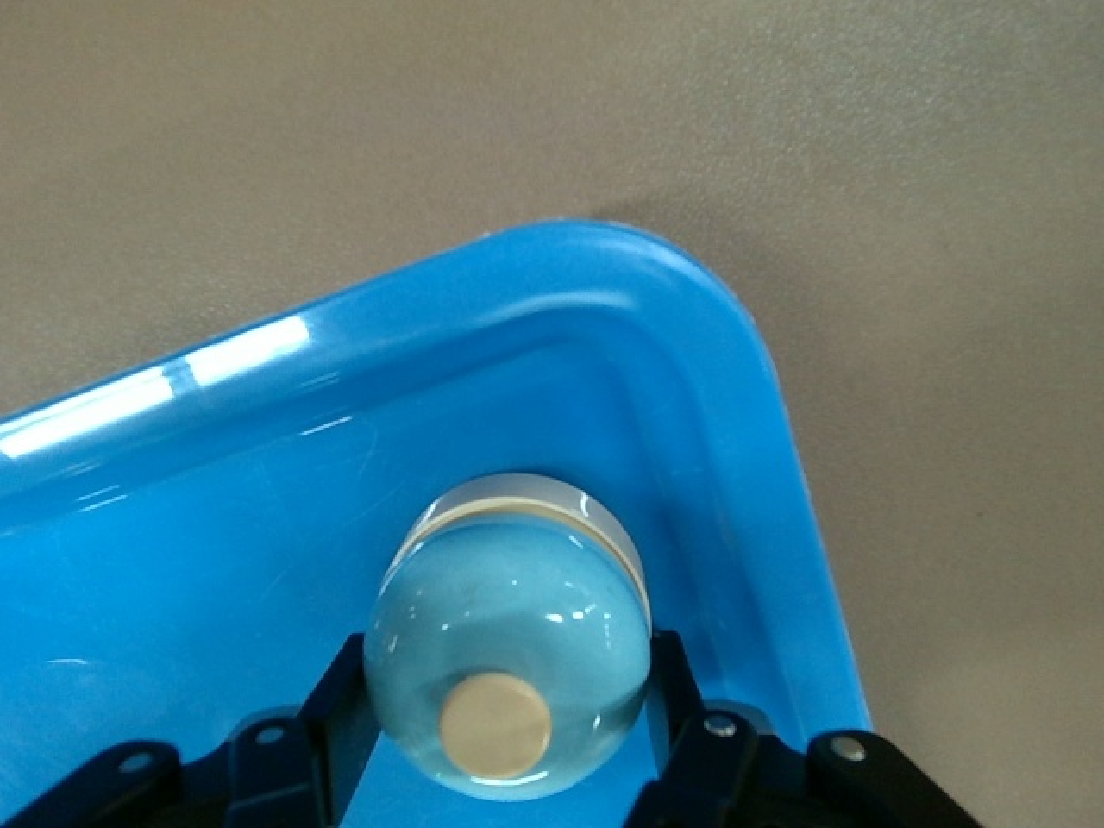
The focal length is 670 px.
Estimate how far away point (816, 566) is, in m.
0.121
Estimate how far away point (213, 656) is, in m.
0.167
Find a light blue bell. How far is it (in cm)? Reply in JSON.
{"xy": [508, 664], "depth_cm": 12.0}
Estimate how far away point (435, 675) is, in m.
0.122
